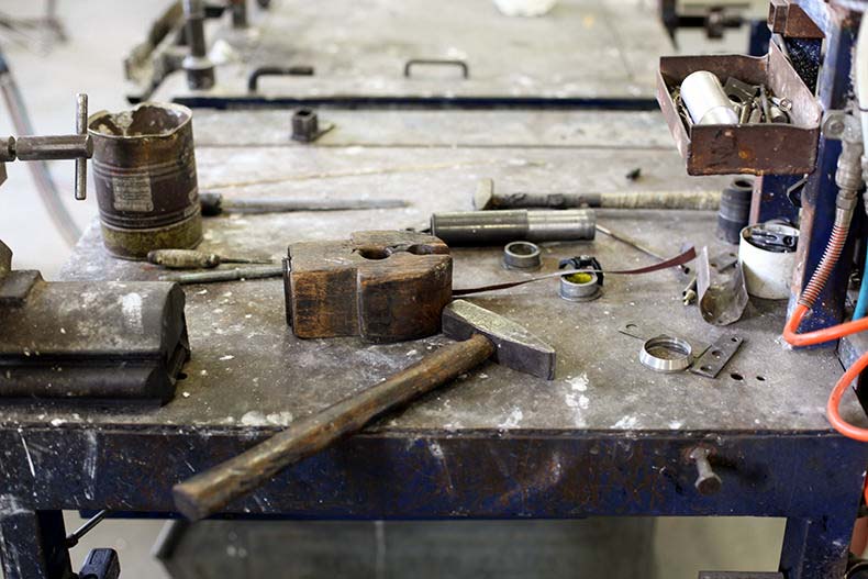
the metal cylinder at (512, 226) span across	0.03 metres.
the hammer at (370, 405) length	0.33 metres.
the rusty tin can grasp width	0.10 metres.
